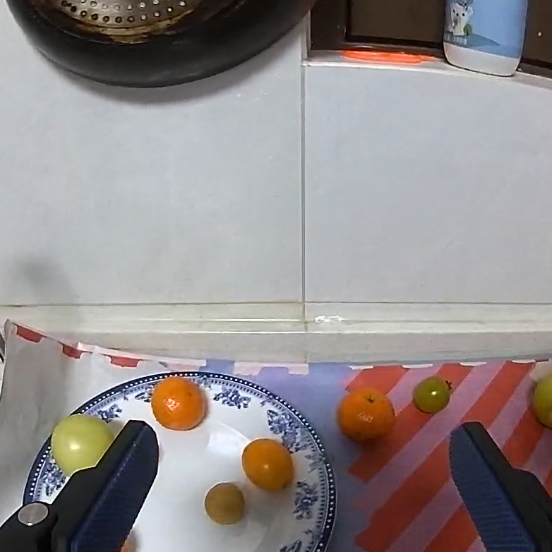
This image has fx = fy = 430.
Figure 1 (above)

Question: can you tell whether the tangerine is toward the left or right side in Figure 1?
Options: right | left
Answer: right

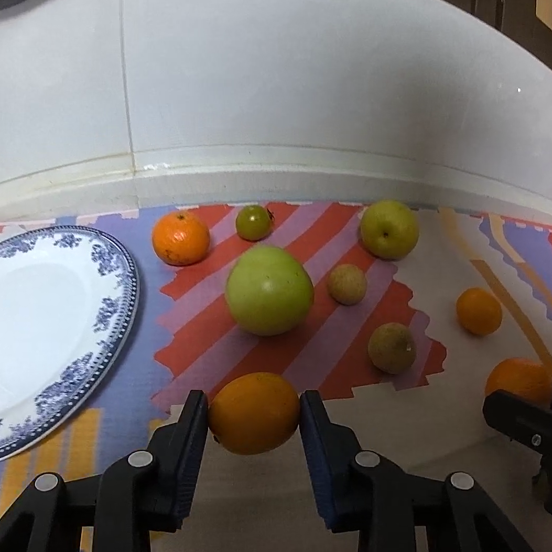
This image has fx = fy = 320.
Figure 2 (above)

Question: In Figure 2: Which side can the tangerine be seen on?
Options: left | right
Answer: left

